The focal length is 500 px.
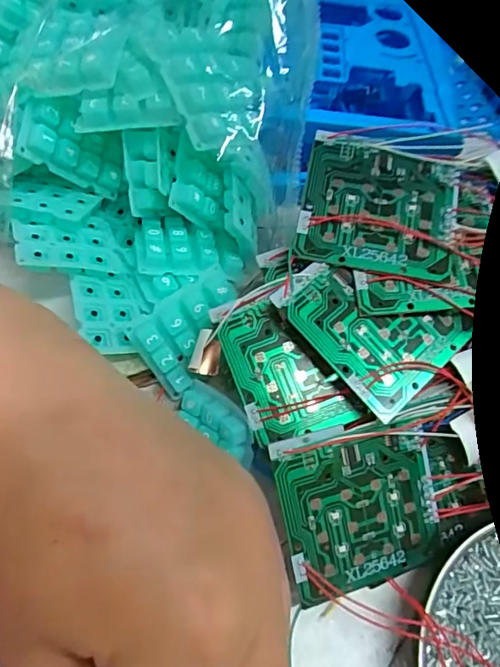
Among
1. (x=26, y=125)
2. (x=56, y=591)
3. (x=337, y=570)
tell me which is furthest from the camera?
(x=26, y=125)

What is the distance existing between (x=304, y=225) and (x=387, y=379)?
0.081m

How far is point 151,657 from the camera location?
10.8 centimetres

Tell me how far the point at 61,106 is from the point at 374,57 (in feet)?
0.706

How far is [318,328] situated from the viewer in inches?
8.67

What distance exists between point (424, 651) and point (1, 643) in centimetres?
17.3

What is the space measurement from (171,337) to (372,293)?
0.100m

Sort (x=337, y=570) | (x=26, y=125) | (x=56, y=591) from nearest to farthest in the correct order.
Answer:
(x=56, y=591) < (x=337, y=570) < (x=26, y=125)

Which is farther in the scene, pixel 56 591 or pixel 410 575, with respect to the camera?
pixel 410 575

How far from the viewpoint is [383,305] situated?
0.744 ft

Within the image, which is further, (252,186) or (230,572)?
(252,186)

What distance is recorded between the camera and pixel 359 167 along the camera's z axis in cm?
24.8

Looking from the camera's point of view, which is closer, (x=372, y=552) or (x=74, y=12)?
(x=372, y=552)

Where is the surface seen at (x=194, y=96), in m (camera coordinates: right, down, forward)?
(-0.026, -0.111, 0.234)

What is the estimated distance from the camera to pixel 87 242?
26.5 centimetres

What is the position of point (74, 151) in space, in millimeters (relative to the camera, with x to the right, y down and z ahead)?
(-92, -96, 261)

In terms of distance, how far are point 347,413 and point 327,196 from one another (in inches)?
4.12

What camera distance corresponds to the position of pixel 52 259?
9.69 inches

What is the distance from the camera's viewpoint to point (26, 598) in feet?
0.362

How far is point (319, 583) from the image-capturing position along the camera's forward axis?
0.702ft

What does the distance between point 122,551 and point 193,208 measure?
0.192 m

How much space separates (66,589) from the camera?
0.108 m

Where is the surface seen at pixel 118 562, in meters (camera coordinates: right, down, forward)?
(-0.029, 0.051, 0.111)
